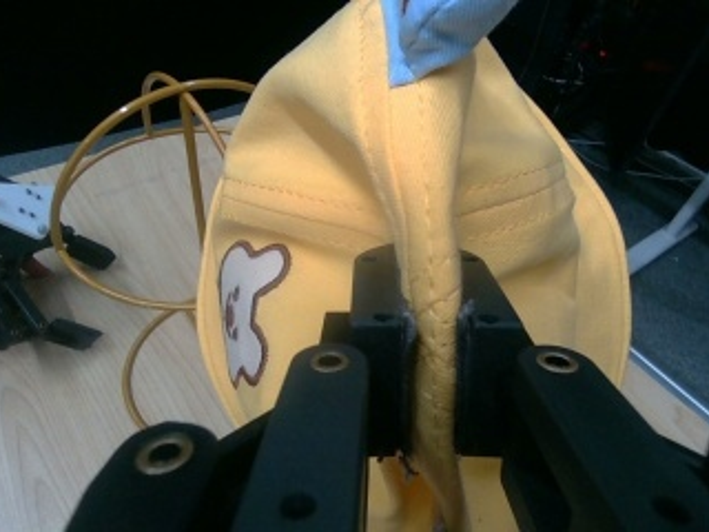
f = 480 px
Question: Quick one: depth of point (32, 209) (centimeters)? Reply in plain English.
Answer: The z-distance from the camera to point (32, 209) is 36.1 centimeters.

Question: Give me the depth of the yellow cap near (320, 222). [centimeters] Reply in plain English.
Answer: The distance from the camera to the yellow cap near (320, 222) is 12.8 centimeters.

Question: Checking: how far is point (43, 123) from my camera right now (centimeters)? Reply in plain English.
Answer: From where the picture was taken, point (43, 123) is about 136.0 centimeters away.

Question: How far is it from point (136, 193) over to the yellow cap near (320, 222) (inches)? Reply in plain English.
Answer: Measured point to point, point (136, 193) and the yellow cap near (320, 222) are 20.0 inches apart.

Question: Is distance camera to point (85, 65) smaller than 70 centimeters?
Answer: No

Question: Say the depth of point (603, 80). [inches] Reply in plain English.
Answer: Relative to the camera, point (603, 80) sits at a depth of 67.8 inches.

